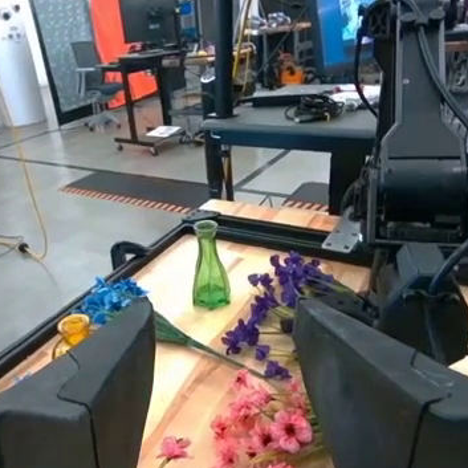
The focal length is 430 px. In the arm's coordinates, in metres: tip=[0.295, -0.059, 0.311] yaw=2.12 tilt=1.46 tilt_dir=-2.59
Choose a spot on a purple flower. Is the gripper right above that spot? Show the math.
Purple flower: pixel (277, 371)
Where the gripper would land: below the image
Gap right in the image ≈ 0.088 m
Gap up in the image ≈ 0.308 m
Image right, in the arm's axes = (cos(yaw), sin(yaw)) = (cos(2.12), sin(2.12)) = (-0.522, 0.853)
Image up, in the arm's axes = (-sin(yaw), cos(yaw)) = (-0.853, -0.522)
Move = gap right · image right + gap up · image up = 0.088 · (-0.522, 0.853) + 0.308 · (-0.853, -0.522) = (-0.309, -0.086) m
New position = tip + move = (0.295, -0.059) + (-0.309, -0.086) = (-0.014, -0.145) m
Distance to move = √((-0.309)² + (-0.086)²) = 0.321 m
Lined up (within 0.02 m)? 0.321 ≥ 0.02, so no
